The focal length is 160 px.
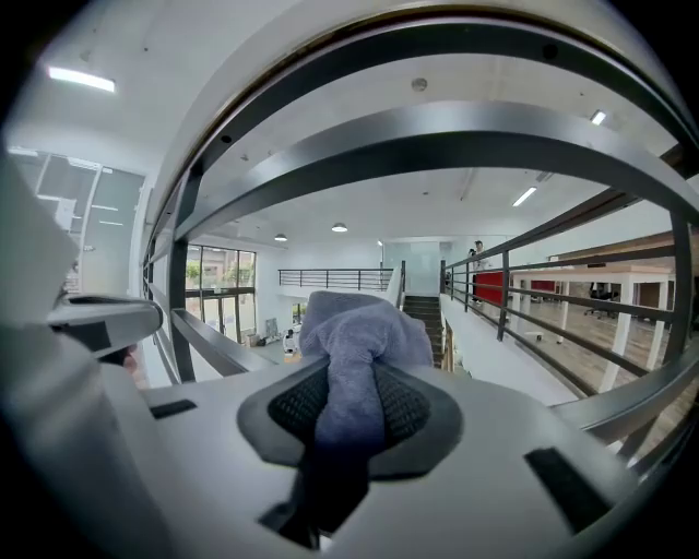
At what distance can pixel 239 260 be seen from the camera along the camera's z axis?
22.425 feet

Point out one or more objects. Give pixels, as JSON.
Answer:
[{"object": "grey-blue cloth", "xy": [354, 340]}]

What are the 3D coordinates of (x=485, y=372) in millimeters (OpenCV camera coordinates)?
(1432, 1029, 1299)

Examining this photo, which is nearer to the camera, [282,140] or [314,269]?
[282,140]

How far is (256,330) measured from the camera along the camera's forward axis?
24.021 feet

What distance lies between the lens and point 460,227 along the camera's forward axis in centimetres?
523.8

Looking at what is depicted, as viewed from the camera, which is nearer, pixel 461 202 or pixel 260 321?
pixel 461 202

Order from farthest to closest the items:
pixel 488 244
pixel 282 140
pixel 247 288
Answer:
pixel 247 288 > pixel 488 244 > pixel 282 140

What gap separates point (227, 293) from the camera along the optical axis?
625.7 centimetres

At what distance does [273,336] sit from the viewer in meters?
7.771

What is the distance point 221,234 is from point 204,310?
3.141 meters

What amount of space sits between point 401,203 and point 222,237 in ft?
23.172

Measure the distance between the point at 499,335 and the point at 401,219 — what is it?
5.569 metres

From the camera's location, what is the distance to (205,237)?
16.227 feet

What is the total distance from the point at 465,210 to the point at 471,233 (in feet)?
2.839

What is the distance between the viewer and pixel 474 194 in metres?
4.559

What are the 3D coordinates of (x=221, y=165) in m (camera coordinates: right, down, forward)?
(-3.340, -2.867, 3.160)

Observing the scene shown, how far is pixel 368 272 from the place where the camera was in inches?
269.85
